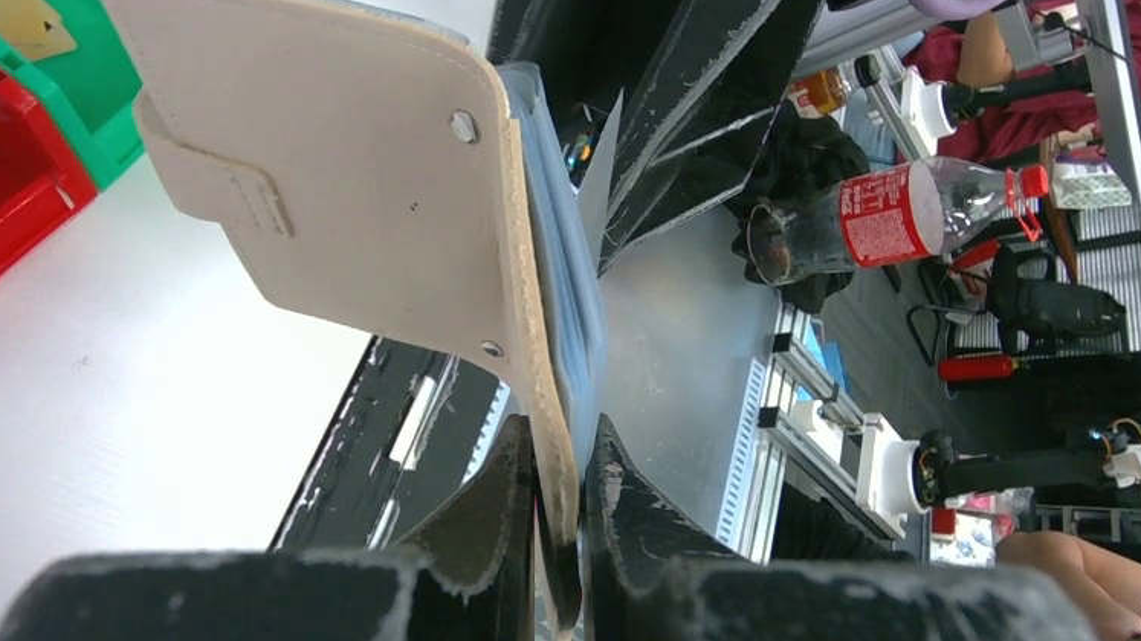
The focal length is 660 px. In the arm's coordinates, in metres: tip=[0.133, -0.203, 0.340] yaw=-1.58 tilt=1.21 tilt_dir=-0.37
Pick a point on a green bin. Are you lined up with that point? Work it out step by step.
Green bin: pixel (84, 83)
Going straight down, the gripper lands at: (185, 450)
Error right in the image ~ -0.072 m
Error up in the image ~ 0.207 m
Image right, in the arm's axes = (cos(yaw), sin(yaw)) = (cos(-1.58), sin(-1.58)) = (-0.009, -1.000)
Image up, in the arm's axes = (-sin(yaw), cos(yaw)) = (1.000, -0.009)
Move = error right * image right + error up * image up = -0.072 * (-0.009, -1.000) + 0.207 * (1.000, -0.009) = (0.208, 0.070) m
Target = tip + move = (0.133, -0.203) + (0.208, 0.070) = (0.341, -0.133) m
Distance to move = sqrt(0.208**2 + 0.070**2) = 0.219 m
Lined up (within 0.02 m)? 0.219 >= 0.02, so no
